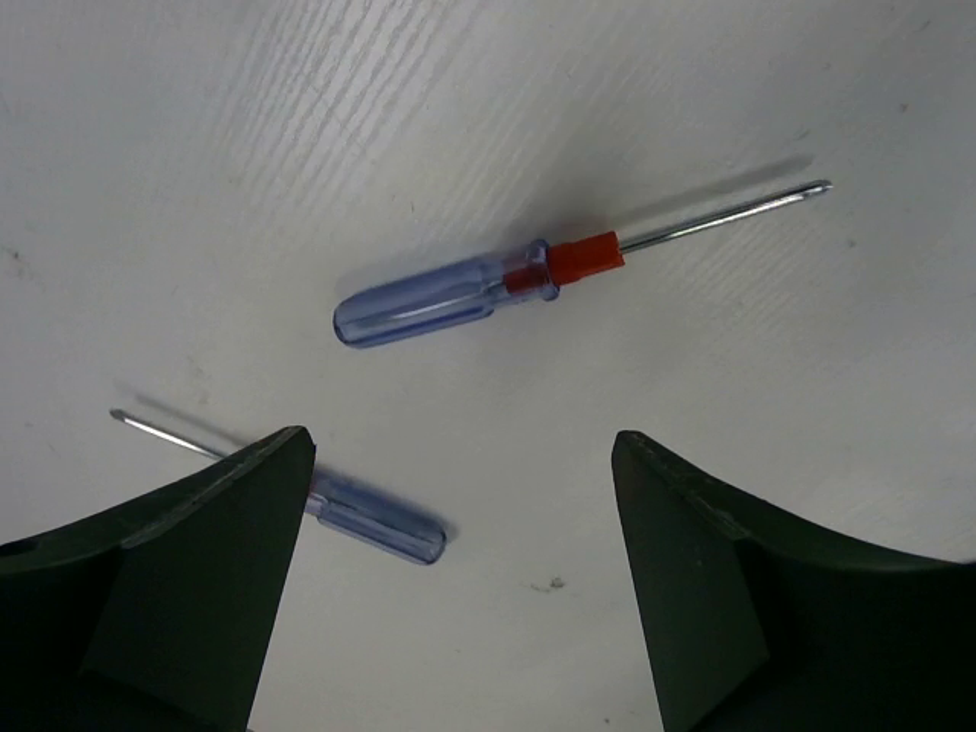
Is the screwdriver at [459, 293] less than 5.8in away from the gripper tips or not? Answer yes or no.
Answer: yes
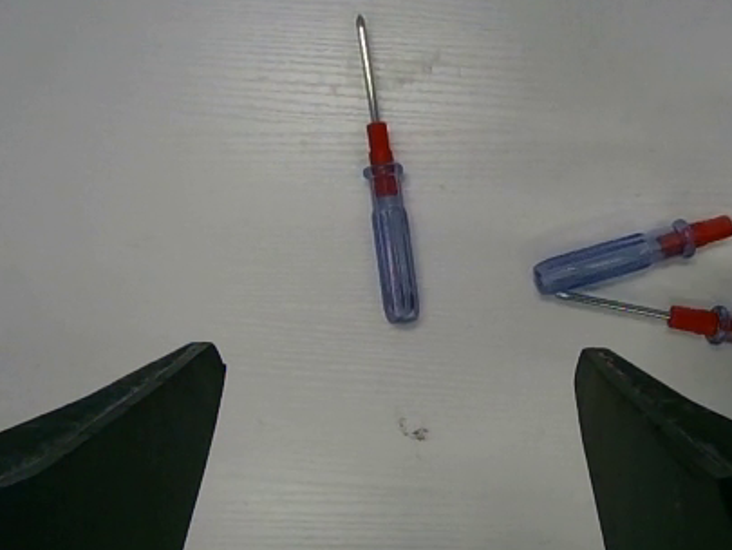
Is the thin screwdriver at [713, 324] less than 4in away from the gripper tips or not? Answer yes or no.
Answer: no
